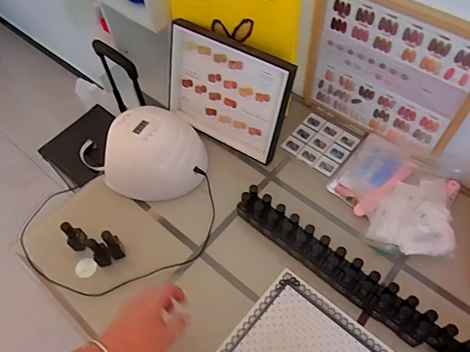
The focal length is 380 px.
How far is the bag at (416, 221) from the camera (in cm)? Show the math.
Edge pixels: (365, 235), (455, 235)
Physical size: about 17.5 cm
Size in the image = 455 - 365 = 90 px
Depth = focal length * physical size / size in the image = 380 * 17.5 / 90 = 73.9 cm
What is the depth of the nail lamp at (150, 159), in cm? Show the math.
Edge pixels: (104, 153), (207, 153)
Physical size: about 21.9 cm
Size in the image = 207 - 104 = 103 px
Depth = focal length * physical size / size in the image = 380 * 21.9 / 103 = 80.8 cm
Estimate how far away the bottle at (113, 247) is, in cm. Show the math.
Edge pixels: (106, 230), (120, 258)
Physical size: about 6.0 cm
Size in the image = sqrt((120 - 106)^2 + (258 - 230)^2) = 31 px
Depth = focal length * physical size / size in the image = 380 * 6.0 / 31 = 73.5 cm
